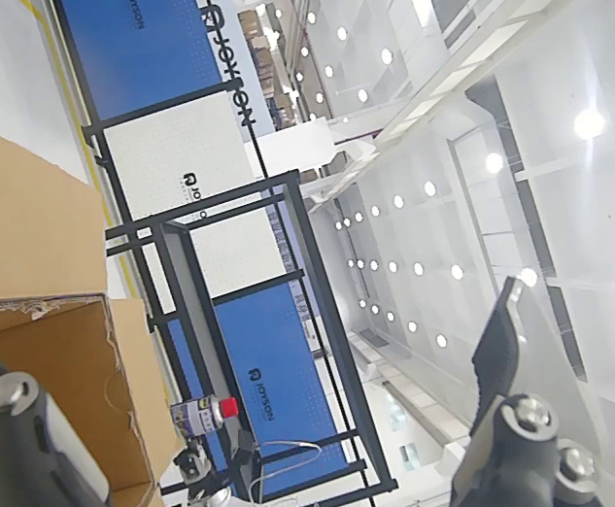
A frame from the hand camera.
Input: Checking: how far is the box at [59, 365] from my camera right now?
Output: 52.1 centimeters
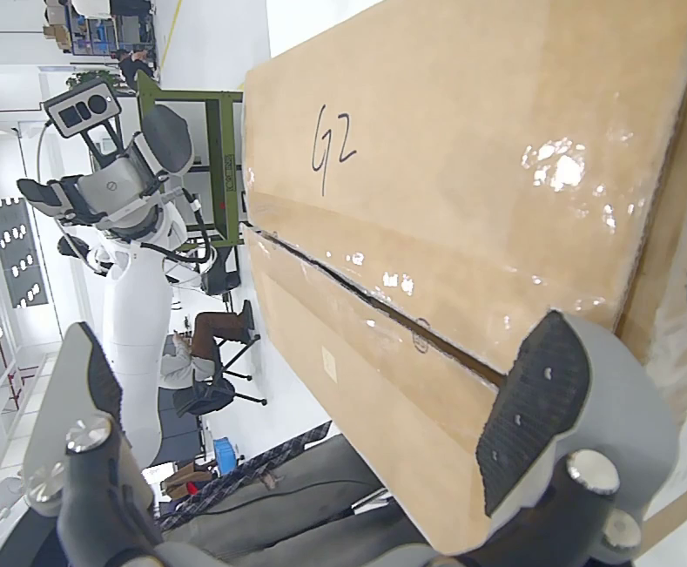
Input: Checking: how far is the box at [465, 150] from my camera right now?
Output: 13.9 centimeters
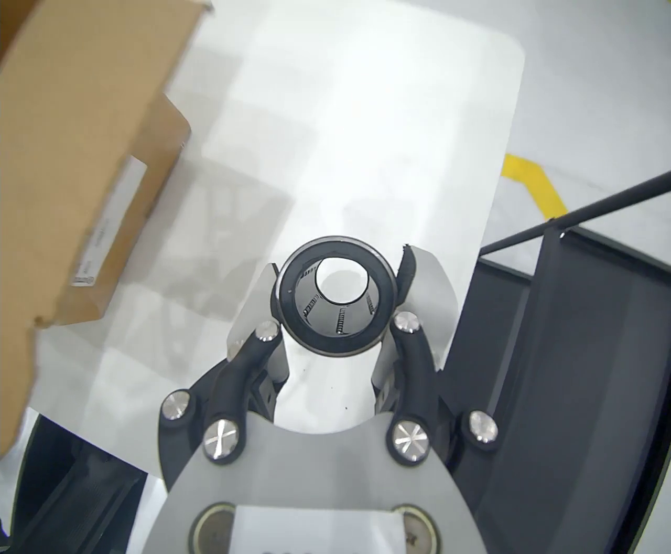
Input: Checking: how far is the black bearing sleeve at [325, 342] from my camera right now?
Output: 10.7 centimeters
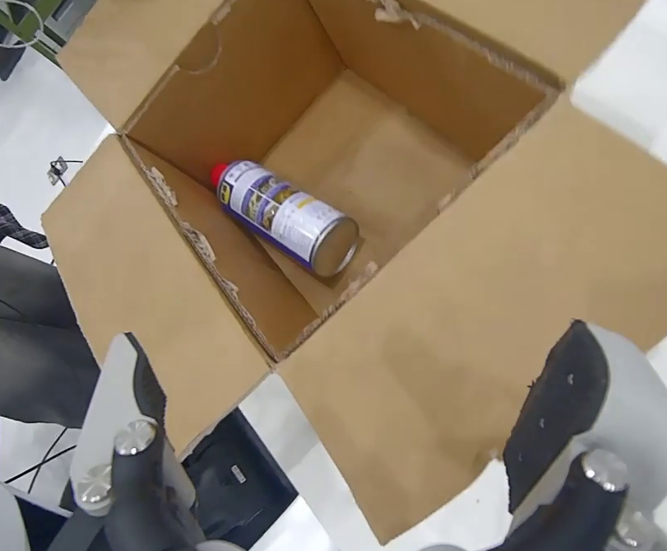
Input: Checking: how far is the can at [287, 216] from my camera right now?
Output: 38.9 centimeters
